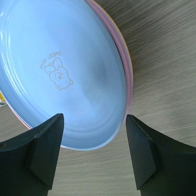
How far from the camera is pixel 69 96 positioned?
0.204 m

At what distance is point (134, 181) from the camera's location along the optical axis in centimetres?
26.8

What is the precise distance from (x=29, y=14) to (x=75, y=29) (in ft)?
0.190

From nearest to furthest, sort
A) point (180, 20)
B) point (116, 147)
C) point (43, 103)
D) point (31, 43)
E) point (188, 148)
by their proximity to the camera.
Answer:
1. point (188, 148)
2. point (180, 20)
3. point (31, 43)
4. point (43, 103)
5. point (116, 147)

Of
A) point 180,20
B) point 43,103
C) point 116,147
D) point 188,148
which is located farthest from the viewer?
point 116,147

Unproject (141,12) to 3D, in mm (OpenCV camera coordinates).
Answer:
(45, -89, 164)

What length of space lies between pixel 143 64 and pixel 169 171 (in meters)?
0.142

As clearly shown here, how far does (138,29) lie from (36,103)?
16.9cm

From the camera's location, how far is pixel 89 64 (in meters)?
0.170

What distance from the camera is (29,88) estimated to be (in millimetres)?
226

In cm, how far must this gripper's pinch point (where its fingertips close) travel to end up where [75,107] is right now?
6.3

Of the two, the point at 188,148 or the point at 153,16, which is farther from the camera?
the point at 153,16

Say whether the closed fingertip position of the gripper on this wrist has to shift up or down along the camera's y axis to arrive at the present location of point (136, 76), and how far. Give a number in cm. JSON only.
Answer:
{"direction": "up", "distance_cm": 4.4}

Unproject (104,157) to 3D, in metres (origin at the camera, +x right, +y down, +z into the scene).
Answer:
(0.011, 0.101, 0.271)

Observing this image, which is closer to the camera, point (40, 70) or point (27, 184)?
point (27, 184)

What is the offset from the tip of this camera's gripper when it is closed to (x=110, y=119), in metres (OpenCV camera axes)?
(0.018, 0.006, 0.029)

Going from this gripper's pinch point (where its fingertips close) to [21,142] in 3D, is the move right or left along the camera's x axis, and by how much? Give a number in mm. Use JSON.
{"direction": "left", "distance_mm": 36}

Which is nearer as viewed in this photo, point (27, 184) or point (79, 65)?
point (27, 184)

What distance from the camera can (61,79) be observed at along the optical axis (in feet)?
0.647

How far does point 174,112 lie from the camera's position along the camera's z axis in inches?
7.64

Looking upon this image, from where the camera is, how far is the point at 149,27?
16.7 cm

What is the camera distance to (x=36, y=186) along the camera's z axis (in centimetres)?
8.6

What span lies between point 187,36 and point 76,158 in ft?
0.853

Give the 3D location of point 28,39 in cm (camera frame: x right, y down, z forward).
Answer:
(-8.3, -6.9, 18.9)

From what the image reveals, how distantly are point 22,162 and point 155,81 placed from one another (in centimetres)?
16.2

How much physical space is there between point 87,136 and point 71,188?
0.209 m

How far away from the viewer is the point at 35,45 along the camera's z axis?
189 mm
